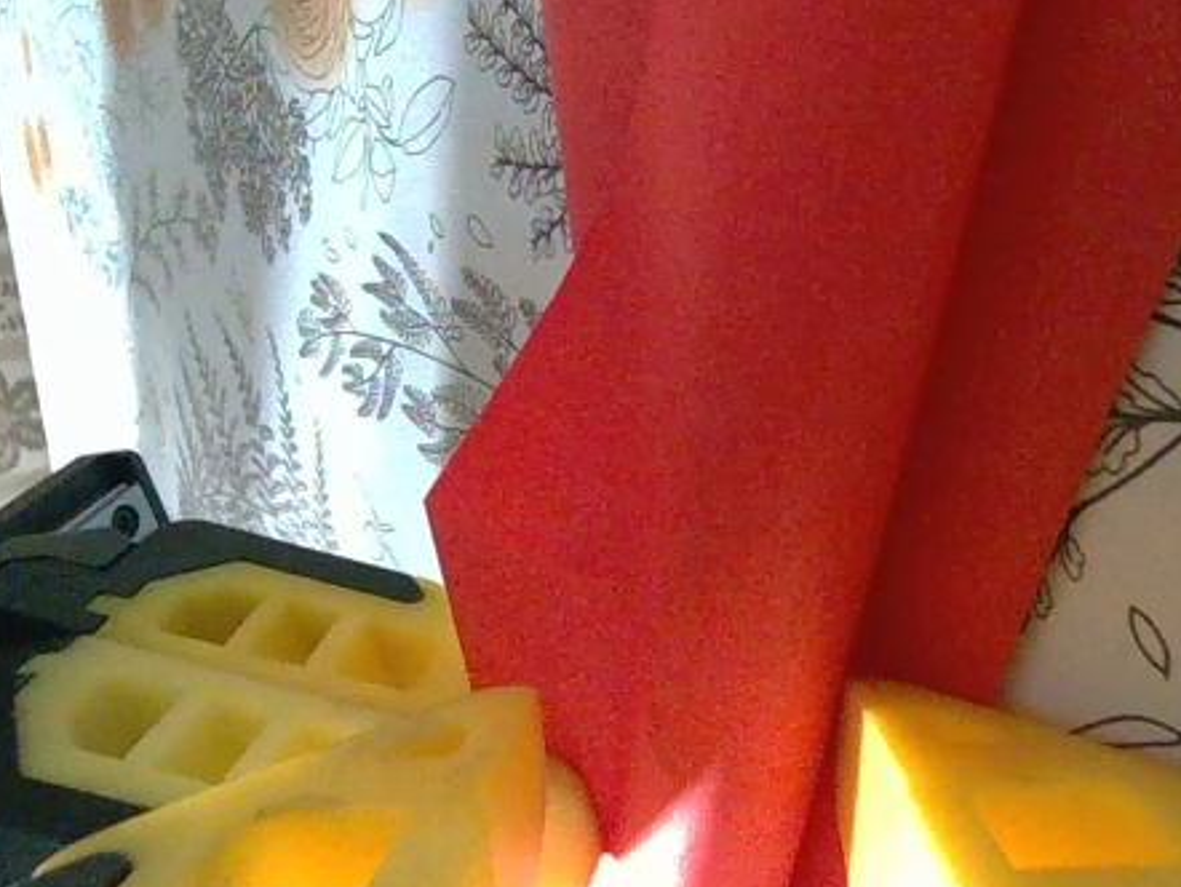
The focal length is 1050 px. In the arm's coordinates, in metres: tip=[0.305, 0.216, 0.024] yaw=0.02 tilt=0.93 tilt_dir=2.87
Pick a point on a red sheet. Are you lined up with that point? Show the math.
Red sheet: pixel (688, 567)
Spot straight below the gripper: (694, 735)
Offset right in the picture ~ 0.002 m
Offset up in the picture ~ 0.017 m
Picture right, in the arm's axes = (cos(yaw), sin(yaw)) = (cos(0.02), sin(0.02)) = (1.000, 0.020)
Picture up, in the arm's axes = (-sin(yaw), cos(yaw)) = (-0.020, 1.000)
Move = offset right * picture right + offset up * picture up = 0.002 * (1.000, 0.020) + 0.017 * (-0.020, 1.000) = (0.002, 0.017) m
New position = tip + move = (0.305, 0.216) + (0.002, 0.017) = (0.307, 0.233) m
Length of the move = sqrt(0.002**2 + 0.017**2) = 0.017 m
Lined up (within 0.02 m)? 0.017 < 0.02, so yes
